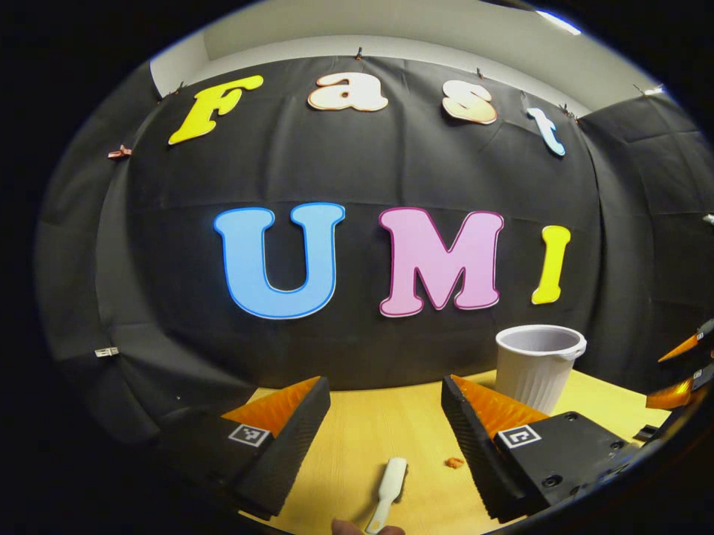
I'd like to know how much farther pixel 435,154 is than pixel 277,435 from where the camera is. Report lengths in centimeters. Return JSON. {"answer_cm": 40.8}
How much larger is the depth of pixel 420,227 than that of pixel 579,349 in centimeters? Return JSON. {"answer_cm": 23.4}
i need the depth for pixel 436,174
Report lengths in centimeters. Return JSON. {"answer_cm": 48.7}
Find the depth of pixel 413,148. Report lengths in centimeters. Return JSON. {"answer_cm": 47.5}
